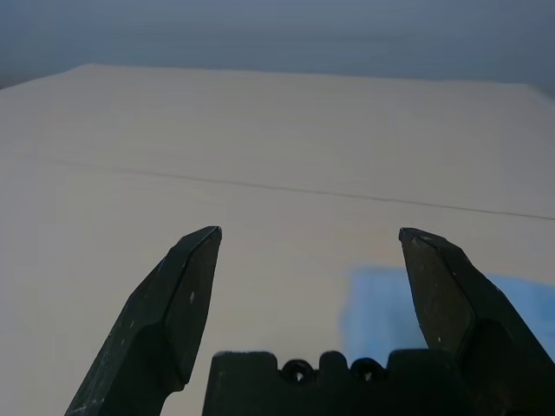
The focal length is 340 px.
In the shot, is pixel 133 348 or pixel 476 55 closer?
pixel 133 348

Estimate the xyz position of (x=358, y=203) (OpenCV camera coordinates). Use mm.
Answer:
(88, -6, 352)

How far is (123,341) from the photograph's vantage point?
0.070 meters

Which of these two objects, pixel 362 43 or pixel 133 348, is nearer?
pixel 133 348

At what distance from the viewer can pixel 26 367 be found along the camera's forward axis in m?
0.209

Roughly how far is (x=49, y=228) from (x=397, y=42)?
623 mm

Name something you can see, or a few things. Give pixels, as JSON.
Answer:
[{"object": "blue towel", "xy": [400, 303]}]

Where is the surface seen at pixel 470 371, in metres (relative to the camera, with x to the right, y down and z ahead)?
(0.047, 0.038, 0.080)

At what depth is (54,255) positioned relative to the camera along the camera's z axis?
302 millimetres

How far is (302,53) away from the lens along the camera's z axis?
0.664 m

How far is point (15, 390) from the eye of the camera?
0.197m

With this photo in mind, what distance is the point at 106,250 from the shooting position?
0.306 meters

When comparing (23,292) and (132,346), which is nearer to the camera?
(132,346)

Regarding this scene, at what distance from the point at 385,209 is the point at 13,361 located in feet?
1.044

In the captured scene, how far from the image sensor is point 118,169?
43.1 cm

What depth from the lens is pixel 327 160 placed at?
1.405 ft

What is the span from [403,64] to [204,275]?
0.665 meters

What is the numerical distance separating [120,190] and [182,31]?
0.451 meters
